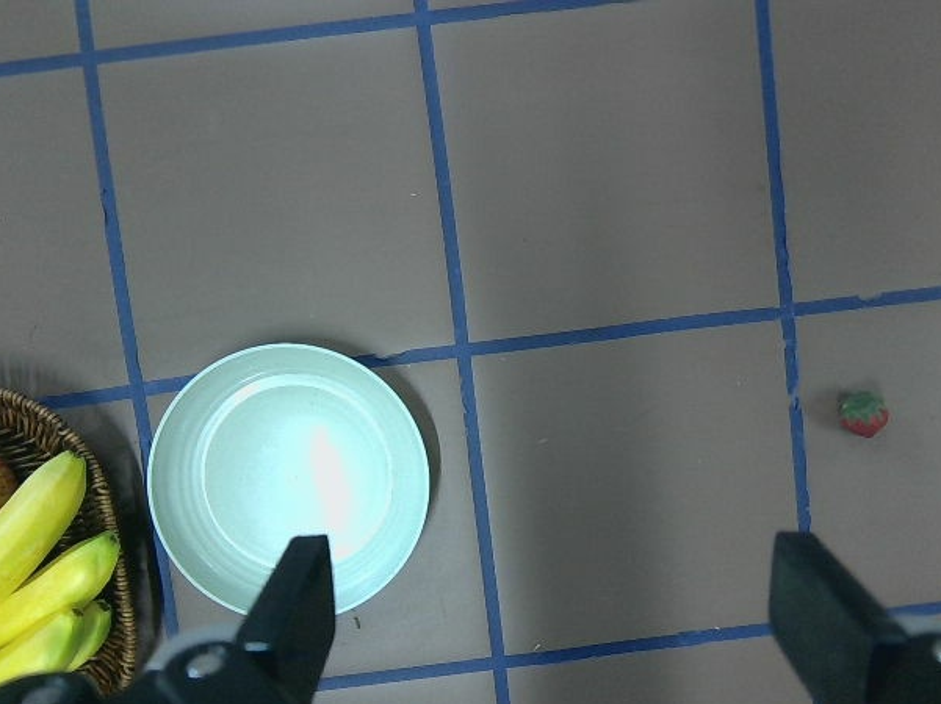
1. how much distance between gripper fingers and the plate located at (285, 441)
Roughly is fine. Don't use digits.
Four hundred one millimetres.
